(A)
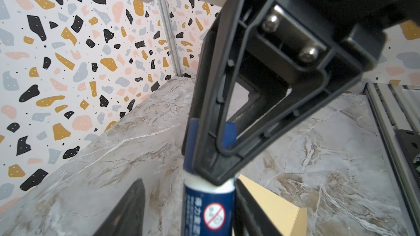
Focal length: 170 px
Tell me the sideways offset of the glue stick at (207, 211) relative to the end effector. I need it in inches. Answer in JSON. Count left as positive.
{"left_in": -0.4}
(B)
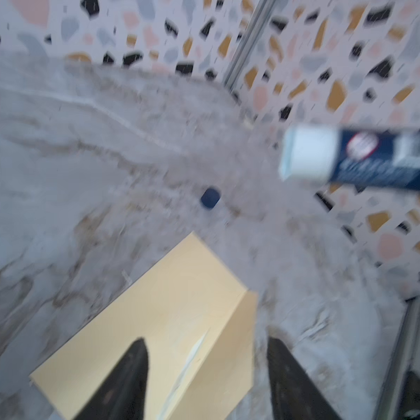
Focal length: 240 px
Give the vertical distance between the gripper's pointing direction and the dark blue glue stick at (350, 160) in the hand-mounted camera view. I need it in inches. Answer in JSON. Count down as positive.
{"down_in": -2.6}
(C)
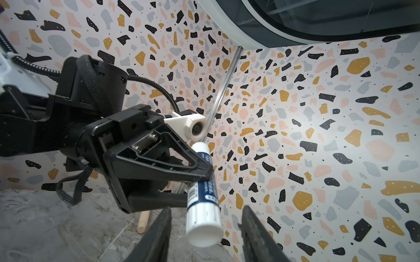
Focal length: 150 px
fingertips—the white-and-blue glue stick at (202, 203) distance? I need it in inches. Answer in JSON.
{"value_in": 0.4}
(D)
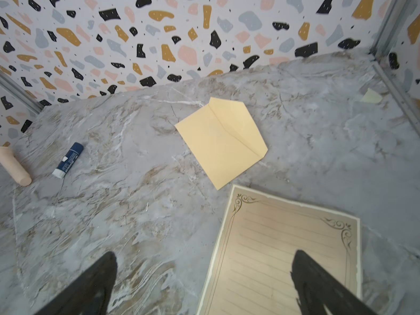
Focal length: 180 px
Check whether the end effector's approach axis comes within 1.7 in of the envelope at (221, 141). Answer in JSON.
{"value": false}
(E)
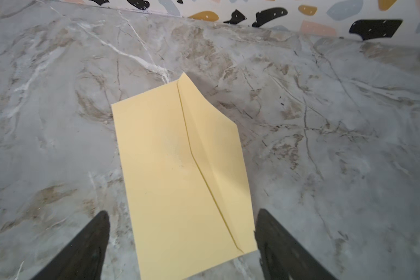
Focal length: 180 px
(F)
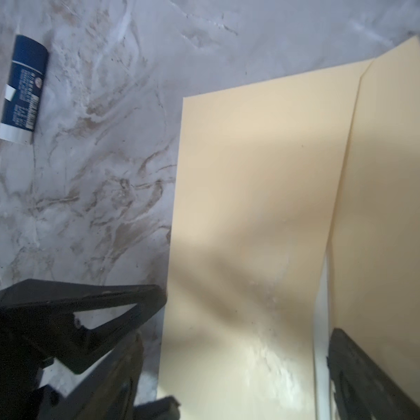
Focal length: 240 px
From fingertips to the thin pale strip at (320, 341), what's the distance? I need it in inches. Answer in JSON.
{"value_in": 1.6}
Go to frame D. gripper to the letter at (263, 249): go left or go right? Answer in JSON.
{"value": "right"}
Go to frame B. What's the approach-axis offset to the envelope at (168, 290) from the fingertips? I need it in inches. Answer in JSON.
{"value_in": 6.0}
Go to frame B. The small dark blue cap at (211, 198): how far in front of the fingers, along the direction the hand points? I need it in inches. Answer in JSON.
{"value_in": 11.1}
